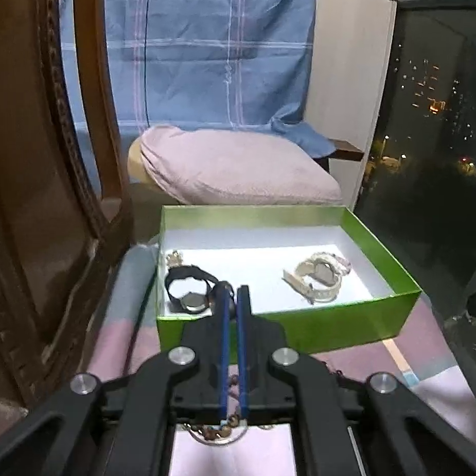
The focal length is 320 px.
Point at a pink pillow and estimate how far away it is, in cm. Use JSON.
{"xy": [199, 165], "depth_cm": 53.6}
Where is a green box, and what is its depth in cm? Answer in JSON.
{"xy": [348, 323], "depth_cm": 28.5}
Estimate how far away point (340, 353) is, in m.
0.302
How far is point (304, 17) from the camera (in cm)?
94.7
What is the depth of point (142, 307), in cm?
33.4
